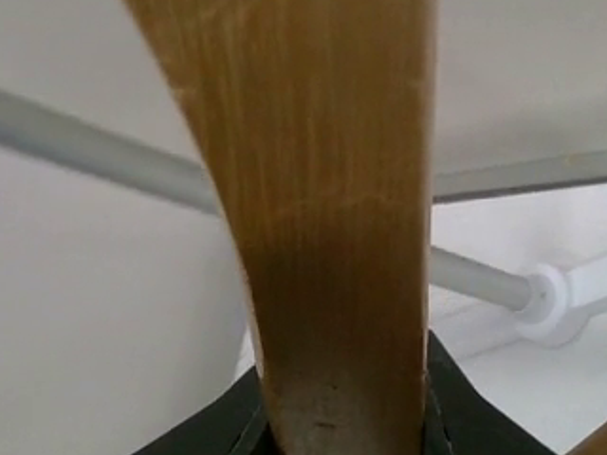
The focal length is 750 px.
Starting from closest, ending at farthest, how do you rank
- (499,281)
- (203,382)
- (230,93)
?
(230,93)
(499,281)
(203,382)

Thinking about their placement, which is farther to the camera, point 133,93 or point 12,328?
point 12,328

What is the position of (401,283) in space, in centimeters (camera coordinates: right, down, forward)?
(1.0, 0.6, 7.7)

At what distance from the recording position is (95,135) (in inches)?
12.92

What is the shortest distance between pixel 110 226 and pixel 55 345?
14.2 centimetres

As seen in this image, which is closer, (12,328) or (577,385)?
(577,385)

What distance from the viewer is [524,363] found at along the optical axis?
53.7cm

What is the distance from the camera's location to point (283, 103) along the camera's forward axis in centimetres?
6.3

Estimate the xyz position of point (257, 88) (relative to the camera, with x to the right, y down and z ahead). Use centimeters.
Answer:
(-0.4, -1.1, 6.2)

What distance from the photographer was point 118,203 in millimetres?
875

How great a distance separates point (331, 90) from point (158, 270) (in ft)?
2.81

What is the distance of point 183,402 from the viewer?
91.0 cm

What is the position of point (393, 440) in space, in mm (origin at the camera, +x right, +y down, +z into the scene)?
(12, 28, 98)

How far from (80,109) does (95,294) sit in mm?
225

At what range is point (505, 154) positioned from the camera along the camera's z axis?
0.60 metres

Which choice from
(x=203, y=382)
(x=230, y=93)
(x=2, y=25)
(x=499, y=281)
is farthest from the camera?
(x=203, y=382)

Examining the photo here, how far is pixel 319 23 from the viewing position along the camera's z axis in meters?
0.06

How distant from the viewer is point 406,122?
63mm

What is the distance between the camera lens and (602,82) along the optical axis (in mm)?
437

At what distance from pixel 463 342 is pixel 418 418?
1.647 ft

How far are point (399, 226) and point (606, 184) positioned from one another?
1.657 feet

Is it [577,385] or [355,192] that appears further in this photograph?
[577,385]

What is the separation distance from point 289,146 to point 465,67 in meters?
0.43
